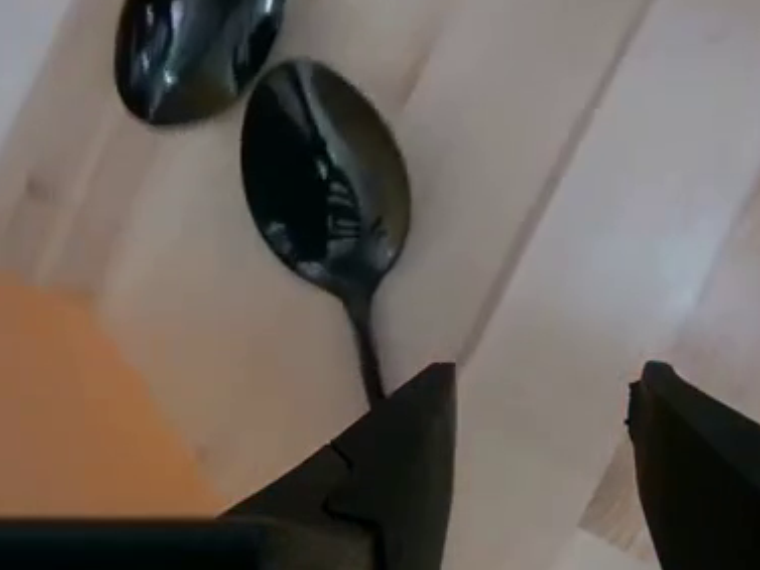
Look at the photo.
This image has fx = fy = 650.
the black spoon at [200, 19] horizontal offset from tool tip: Left: 7.8 centimetres
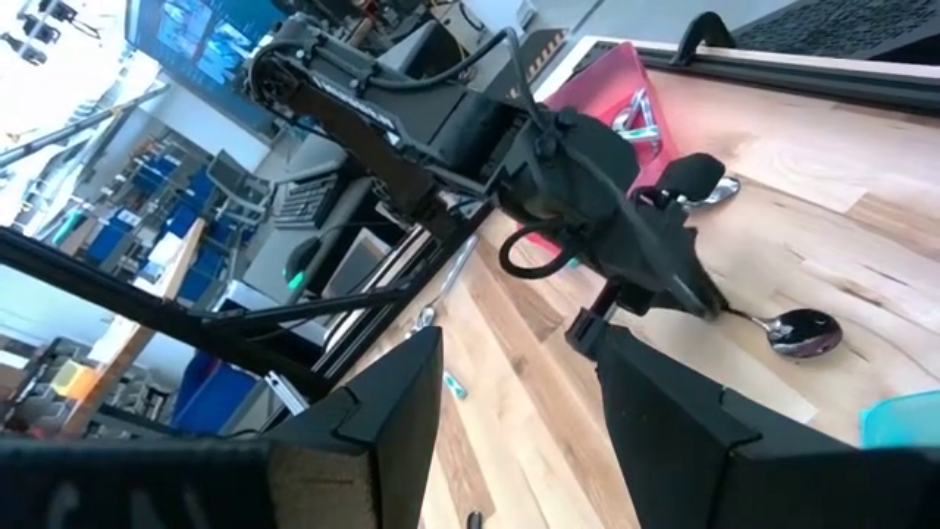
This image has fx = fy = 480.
the spoon at [804, 331] horizontal offset from tool tip: Right: 21.8 centimetres
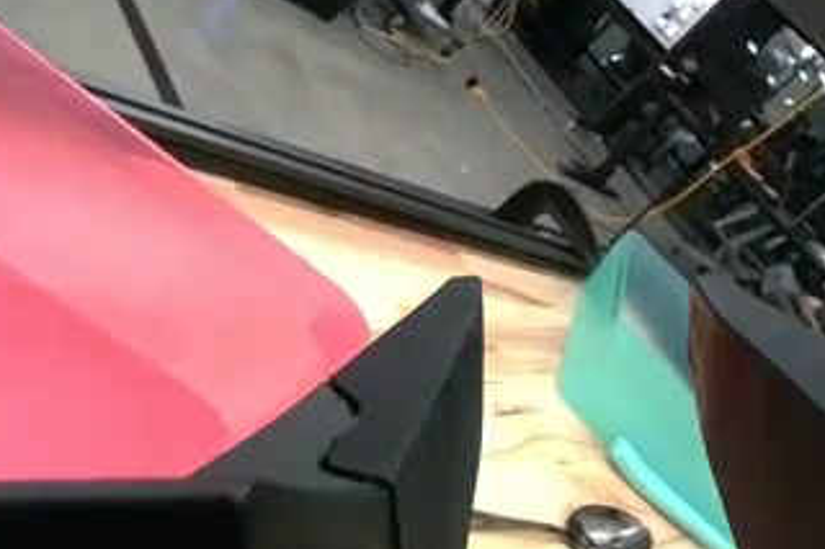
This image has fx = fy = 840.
the black spoon horizontal offset from tool tip: Right: 3.6 centimetres
